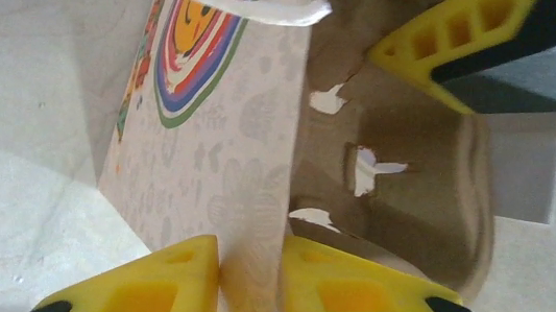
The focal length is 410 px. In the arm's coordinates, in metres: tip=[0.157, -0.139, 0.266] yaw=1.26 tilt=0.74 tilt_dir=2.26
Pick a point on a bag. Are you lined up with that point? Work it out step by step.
Bag: pixel (228, 121)
Going straight down, the gripper lands at: (245, 256)
Offset right in the picture ~ 0.004 m
Offset up in the picture ~ 0.033 m
Picture right, in the arm's axes = (cos(yaw), sin(yaw)) = (cos(1.26), sin(1.26)) = (0.306, 0.952)
Picture up, in the arm's axes = (-sin(yaw), cos(yaw)) = (-0.952, 0.306)
Move = offset right * picture right + offset up * picture up = 0.004 * (0.306, 0.952) + 0.033 * (-0.952, 0.306) = (-0.030, 0.014) m
Target = tip + move = (0.157, -0.139) + (-0.030, 0.014) = (0.127, -0.125) m
Length of the move = sqrt((-0.030)**2 + 0.014**2) = 0.033 m
Lined up (within 0.02 m)? 0.033 >= 0.02, so no
